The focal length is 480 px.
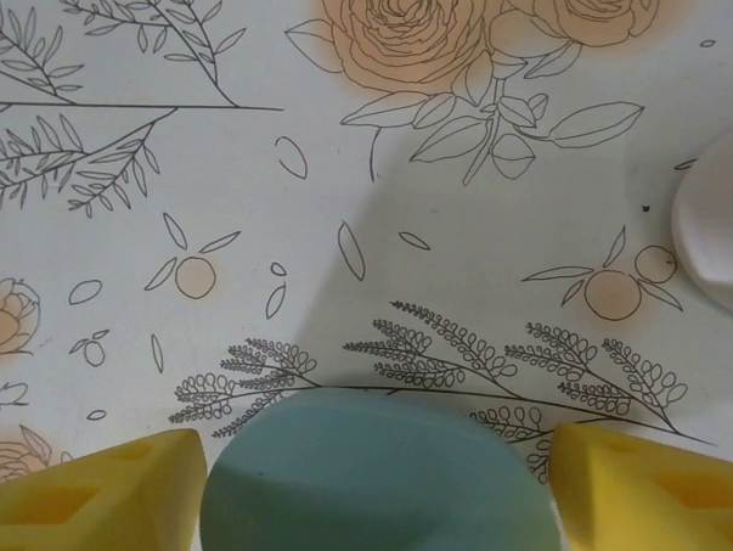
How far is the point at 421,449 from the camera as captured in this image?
3.00 inches

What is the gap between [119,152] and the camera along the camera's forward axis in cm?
10.8

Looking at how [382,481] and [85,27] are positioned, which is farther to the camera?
[85,27]

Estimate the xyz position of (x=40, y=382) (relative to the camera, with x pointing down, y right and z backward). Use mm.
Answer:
(24, -73, -106)

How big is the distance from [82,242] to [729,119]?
14.5 cm

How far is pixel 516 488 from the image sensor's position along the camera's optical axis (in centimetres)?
7.6

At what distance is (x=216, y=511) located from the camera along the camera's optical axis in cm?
7.7

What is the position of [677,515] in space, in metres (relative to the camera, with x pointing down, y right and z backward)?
(0.030, 0.039, -0.059)

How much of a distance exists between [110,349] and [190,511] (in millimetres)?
40

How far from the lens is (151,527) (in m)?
0.075

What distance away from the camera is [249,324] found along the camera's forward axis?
104 mm

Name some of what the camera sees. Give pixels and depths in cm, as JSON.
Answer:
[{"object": "charging case", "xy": [371, 460], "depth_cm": 7.5}]

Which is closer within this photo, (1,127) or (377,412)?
(377,412)

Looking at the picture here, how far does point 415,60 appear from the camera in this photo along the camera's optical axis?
0.104 meters

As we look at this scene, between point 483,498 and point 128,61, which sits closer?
point 483,498

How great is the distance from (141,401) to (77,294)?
28 millimetres

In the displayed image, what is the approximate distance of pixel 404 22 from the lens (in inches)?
4.13
